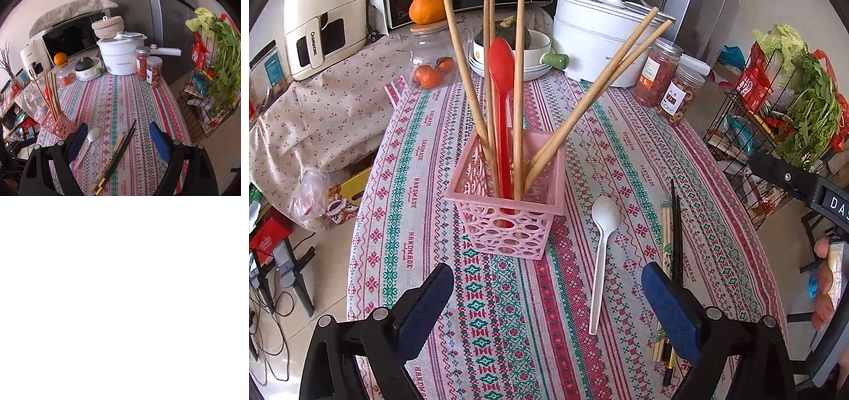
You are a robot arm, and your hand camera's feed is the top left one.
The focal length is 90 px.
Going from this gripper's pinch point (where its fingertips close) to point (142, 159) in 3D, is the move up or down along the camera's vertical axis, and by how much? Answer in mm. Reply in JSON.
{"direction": "down", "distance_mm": 119}

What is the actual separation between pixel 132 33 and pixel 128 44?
0.191 ft

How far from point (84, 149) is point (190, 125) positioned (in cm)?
51.9

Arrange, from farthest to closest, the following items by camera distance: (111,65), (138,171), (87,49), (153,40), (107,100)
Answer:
(87,49) → (153,40) → (111,65) → (107,100) → (138,171)

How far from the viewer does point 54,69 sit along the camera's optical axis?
54.4 cm

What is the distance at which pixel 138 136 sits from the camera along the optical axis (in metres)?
0.245

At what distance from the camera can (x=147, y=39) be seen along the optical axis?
19.71 inches

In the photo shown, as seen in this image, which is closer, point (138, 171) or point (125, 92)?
point (138, 171)

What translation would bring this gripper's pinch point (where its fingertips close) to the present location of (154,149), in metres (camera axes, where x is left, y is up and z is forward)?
(-0.095, -0.096, 0.081)

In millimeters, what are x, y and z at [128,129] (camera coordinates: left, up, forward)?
(-29, -90, 267)

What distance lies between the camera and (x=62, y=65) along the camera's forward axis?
420mm

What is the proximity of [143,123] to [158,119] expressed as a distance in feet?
0.169

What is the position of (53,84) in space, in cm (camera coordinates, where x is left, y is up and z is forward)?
(13.9, 3.2, 15.9)

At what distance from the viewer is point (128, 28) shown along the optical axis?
0.586 meters

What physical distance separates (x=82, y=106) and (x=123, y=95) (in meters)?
0.173

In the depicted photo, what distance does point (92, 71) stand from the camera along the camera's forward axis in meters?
0.426

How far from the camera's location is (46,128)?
0.710 ft

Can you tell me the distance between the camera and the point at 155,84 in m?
0.350

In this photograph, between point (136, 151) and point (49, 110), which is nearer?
point (136, 151)

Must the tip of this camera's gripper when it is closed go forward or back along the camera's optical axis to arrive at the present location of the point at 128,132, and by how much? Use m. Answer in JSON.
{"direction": "forward", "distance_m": 0.131}

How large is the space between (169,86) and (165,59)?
0.299 meters

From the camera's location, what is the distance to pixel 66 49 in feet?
1.558

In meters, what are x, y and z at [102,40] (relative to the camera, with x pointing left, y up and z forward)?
(0.082, 0.291, 0.388)

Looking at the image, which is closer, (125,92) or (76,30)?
(125,92)

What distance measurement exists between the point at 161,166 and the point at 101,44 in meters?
0.475

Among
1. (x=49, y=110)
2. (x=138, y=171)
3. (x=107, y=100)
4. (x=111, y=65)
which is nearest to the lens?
(x=138, y=171)

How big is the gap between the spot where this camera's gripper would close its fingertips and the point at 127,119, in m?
0.166
